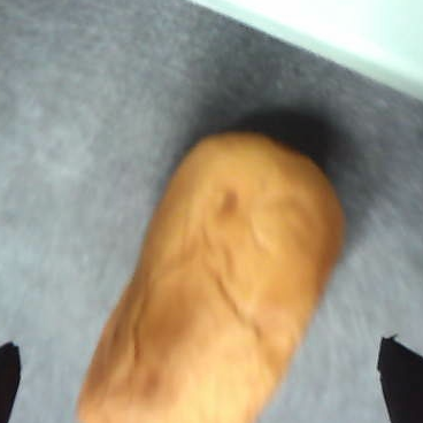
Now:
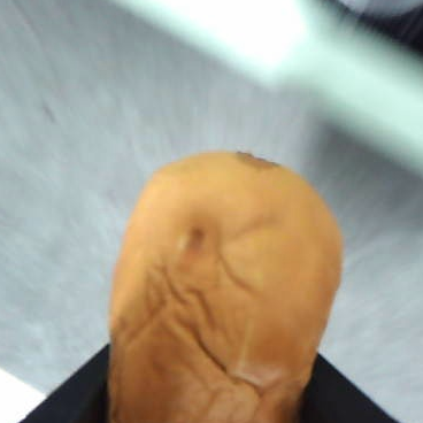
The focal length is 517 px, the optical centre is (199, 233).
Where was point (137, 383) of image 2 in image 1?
moved
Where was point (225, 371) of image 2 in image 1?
moved
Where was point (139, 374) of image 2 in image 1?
moved
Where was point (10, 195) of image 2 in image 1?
out of view
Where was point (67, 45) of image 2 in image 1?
out of view
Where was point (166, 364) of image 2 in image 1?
moved
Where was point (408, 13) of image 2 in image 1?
out of view
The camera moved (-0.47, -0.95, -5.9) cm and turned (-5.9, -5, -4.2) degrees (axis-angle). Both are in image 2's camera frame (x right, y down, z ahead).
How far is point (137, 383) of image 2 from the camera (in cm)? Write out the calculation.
Match in image 1: it moved, so can't triangulate
Depth ≈ 9.7 cm
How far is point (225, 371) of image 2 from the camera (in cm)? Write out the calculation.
Match in image 1: it moved, so can't triangulate
Depth ≈ 9.3 cm
